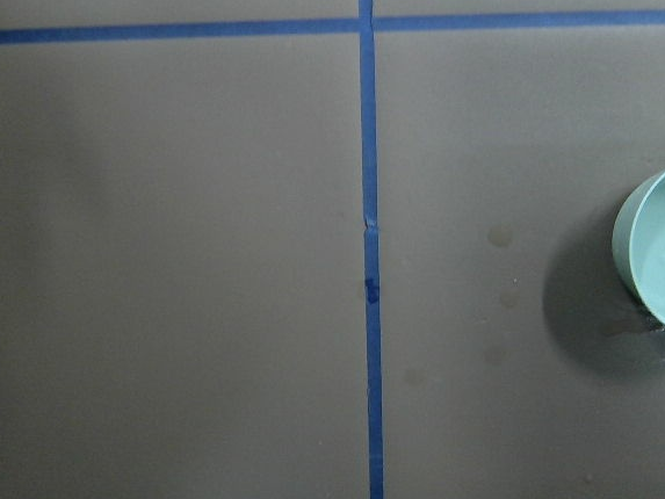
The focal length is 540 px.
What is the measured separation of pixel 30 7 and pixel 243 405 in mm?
305

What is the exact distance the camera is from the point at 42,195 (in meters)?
0.369

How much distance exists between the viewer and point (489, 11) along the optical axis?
1.156ft

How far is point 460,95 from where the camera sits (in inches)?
14.10

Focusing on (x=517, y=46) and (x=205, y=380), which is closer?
(x=517, y=46)

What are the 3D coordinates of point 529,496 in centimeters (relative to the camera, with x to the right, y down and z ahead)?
(14.0, 17.5, 38.4)

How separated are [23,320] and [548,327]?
364 millimetres

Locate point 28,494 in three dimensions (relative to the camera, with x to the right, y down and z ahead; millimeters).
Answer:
(-219, 177, 390)

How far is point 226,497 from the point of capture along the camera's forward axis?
0.388 meters

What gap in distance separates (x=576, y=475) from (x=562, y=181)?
20.7 centimetres

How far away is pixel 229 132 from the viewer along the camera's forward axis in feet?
1.191

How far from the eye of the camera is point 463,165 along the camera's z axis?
1.189ft

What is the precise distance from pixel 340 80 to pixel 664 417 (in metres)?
0.323

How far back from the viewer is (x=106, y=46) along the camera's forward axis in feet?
1.177

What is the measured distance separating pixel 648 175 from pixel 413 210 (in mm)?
159

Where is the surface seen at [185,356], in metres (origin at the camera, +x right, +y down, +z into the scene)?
(-0.103, 0.075, 0.378)

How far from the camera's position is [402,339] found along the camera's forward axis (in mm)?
375

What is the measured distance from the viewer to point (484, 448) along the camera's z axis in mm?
381

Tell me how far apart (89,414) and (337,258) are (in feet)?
0.681
